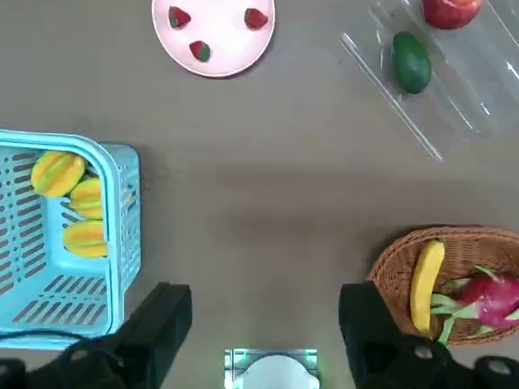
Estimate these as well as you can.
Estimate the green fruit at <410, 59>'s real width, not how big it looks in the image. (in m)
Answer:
Just about 0.053 m.
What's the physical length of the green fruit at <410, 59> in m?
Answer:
Somewhere around 0.094 m.
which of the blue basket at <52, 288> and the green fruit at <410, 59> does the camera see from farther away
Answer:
The blue basket is further away.
